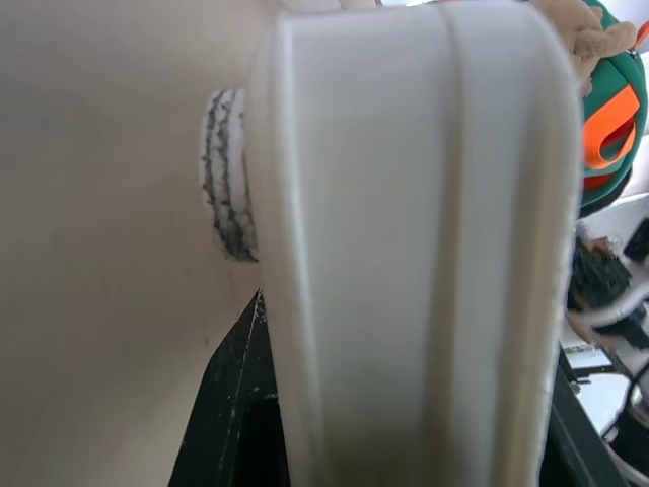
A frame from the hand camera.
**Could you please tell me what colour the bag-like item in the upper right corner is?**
It is mainly green, with orange and red parts.

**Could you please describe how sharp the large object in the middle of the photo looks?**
It looks soft and somewhat blurry, as it is very close to the camera.

**From the spot at x=405, y=254, how far is the point at x=235, y=375, in millimeters?**
Approximately 34mm.

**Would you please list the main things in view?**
Large white object, black-and-white striped roll, black gripper parts, green bag-like item, tan plush toy, cables

**Is it more than 40mm from the camera to the spot at x=405, y=254?**
yes

